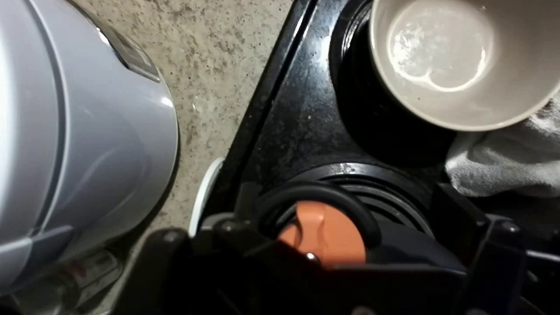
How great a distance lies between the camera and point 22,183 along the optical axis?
0.161m

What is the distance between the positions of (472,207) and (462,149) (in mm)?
214

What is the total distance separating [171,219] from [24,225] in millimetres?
222

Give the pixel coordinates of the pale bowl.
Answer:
(516, 83)

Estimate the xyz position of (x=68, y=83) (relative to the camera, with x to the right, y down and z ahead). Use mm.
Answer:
(-125, -44, 188)

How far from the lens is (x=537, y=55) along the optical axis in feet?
0.856

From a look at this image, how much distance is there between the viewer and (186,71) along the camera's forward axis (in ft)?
1.262

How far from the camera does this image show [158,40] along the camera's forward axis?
385 millimetres

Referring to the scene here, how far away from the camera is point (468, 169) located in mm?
306

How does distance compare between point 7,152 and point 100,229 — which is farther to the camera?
point 100,229

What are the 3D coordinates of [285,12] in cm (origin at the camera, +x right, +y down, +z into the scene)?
(0.3, -17.2, 37.8)

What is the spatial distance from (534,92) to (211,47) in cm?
32.1

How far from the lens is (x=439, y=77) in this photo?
31.4 cm

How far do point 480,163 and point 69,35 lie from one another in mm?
345

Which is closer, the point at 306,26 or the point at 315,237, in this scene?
the point at 315,237

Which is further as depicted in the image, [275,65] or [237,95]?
[237,95]

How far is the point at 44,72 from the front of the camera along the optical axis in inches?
6.79

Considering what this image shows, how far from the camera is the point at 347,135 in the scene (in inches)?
13.21
